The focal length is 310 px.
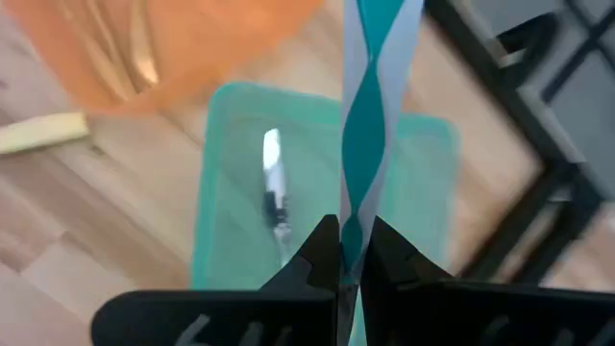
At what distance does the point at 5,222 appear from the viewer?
228 millimetres

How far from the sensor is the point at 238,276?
271 mm

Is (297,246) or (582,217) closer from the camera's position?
(297,246)

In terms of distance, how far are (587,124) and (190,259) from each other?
1.532ft

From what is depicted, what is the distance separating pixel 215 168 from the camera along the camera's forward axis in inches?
10.44

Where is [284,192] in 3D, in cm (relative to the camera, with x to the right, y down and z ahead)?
(-2.3, 1.5, 28.0)

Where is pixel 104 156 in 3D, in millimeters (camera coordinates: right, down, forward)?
(-163, -15, 244)

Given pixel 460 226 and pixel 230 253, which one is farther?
pixel 460 226

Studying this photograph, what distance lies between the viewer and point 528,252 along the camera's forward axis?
34.0cm

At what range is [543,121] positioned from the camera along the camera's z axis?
13.06 inches

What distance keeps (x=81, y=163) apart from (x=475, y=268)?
37.9 cm

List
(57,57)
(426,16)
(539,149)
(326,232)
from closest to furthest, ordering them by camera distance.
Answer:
1. (326,232)
2. (57,57)
3. (426,16)
4. (539,149)

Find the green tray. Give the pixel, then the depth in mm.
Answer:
(231, 173), 268 mm

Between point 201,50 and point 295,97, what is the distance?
3.46 inches

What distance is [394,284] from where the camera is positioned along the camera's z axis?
0.062 m

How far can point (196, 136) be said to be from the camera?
26.1 centimetres

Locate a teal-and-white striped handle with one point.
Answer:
(370, 106)

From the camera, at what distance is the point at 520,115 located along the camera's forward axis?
33.3 cm

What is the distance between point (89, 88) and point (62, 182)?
2.95 inches
